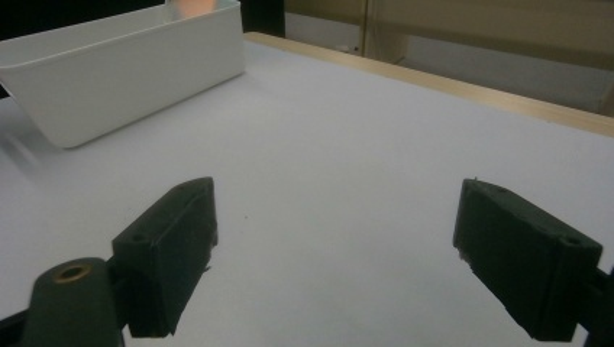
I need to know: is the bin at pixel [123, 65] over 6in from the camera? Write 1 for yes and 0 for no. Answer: 1
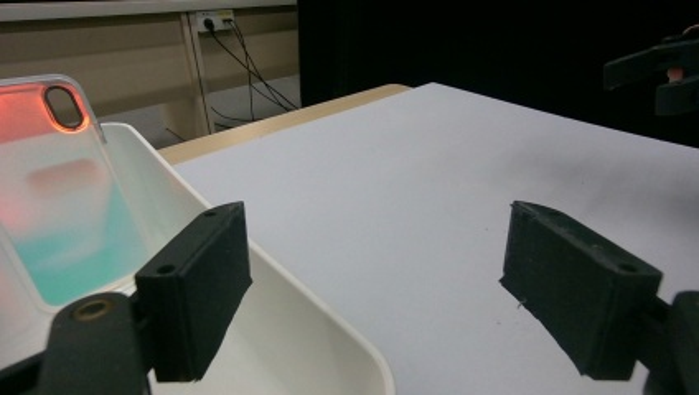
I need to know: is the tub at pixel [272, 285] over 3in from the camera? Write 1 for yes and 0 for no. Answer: 1
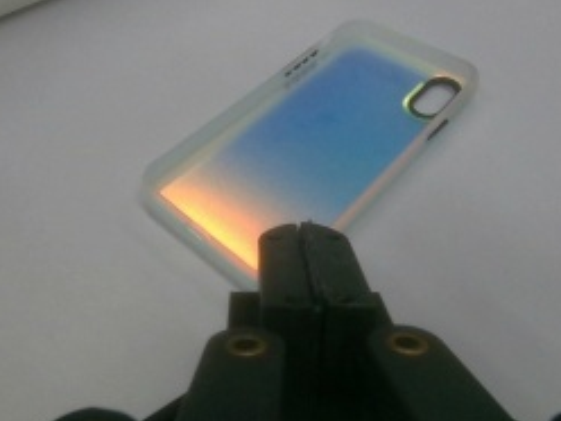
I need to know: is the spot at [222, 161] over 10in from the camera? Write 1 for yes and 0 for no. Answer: 0
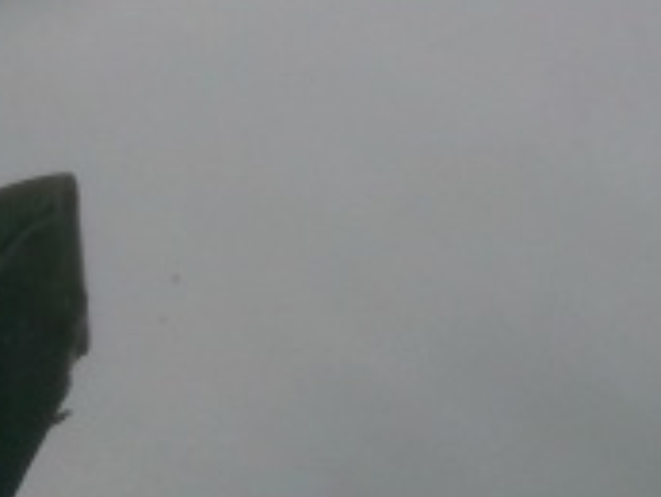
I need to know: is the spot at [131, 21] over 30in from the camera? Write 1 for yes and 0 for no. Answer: 0
